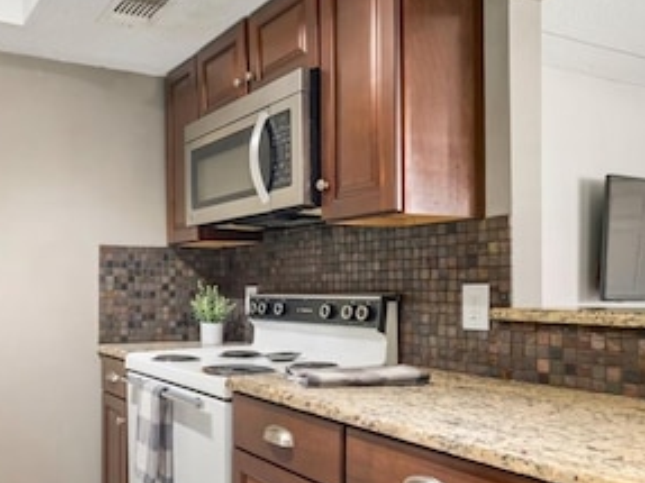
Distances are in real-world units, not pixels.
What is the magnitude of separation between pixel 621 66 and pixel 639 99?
464mm

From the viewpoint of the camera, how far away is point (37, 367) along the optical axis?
96.5 inches

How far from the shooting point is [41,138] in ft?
8.42

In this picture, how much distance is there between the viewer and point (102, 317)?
2676 mm

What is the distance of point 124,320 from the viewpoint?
276cm

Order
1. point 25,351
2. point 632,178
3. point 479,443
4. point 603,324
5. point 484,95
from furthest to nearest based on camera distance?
point 632,178 > point 25,351 > point 484,95 > point 603,324 > point 479,443

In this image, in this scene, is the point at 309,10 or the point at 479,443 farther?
the point at 309,10

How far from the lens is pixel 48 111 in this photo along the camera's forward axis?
8.52 ft

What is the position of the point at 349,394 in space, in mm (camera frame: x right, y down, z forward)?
(54, 375, 1531)

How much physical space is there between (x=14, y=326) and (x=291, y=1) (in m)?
1.68

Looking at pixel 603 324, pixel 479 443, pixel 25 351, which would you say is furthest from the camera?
pixel 25 351

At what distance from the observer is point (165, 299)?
2.90 metres

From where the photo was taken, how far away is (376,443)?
1269mm

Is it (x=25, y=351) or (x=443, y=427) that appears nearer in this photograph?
(x=443, y=427)

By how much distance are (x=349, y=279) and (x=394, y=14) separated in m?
0.94

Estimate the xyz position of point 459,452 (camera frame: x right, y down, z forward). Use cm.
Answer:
(22, 36, 110)

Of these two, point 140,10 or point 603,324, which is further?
point 140,10

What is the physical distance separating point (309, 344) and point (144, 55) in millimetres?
1438

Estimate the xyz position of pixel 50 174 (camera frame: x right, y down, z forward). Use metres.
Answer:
(-1.21, -0.31, 2.58)

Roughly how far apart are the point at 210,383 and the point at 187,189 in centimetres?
115

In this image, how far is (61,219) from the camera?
102 inches

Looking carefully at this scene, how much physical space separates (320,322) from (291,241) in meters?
0.51

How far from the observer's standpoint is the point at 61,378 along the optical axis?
2515 mm
